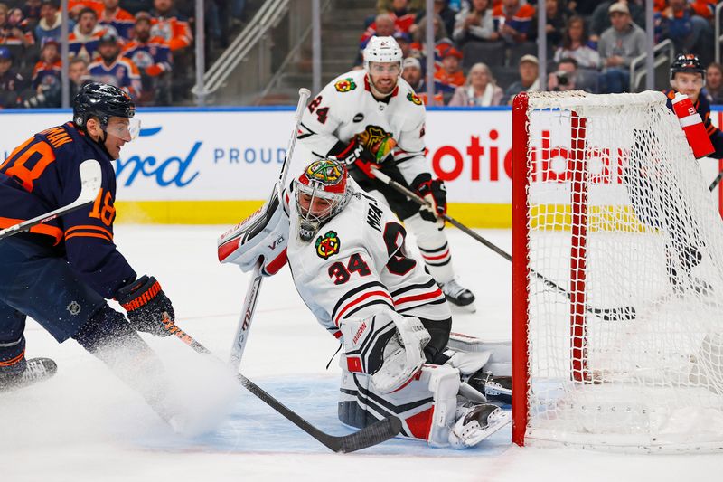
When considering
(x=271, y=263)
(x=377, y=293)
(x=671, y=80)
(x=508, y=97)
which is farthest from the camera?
(x=508, y=97)

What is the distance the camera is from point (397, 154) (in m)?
10.3

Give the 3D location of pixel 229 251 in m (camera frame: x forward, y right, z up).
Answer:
(6.79, -0.39, -0.03)

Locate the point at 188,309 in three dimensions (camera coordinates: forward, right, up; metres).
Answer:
(10.14, -0.77, -0.31)

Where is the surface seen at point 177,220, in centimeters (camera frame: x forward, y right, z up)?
(1551, -125, 14)

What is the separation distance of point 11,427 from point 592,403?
1664 millimetres

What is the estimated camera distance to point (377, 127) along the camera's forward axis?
390 inches

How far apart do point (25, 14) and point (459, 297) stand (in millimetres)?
6839

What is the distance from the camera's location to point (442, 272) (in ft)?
33.8

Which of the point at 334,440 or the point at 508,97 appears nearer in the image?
the point at 334,440

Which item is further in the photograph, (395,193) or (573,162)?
(395,193)

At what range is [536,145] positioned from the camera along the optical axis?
12516 millimetres

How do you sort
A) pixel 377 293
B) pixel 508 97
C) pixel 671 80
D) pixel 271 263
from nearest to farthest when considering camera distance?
pixel 377 293, pixel 271 263, pixel 671 80, pixel 508 97

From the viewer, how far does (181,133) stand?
1534cm

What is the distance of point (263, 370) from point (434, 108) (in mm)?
7067

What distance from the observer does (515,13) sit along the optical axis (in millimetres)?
14742

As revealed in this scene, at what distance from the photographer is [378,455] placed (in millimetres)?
5859

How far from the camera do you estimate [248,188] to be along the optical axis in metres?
15.3

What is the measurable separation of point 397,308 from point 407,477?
0.86 metres

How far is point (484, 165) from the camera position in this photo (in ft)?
47.8

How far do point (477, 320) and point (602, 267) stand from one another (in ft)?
9.88

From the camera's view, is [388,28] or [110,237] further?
[388,28]

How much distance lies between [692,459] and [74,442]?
66.2 inches
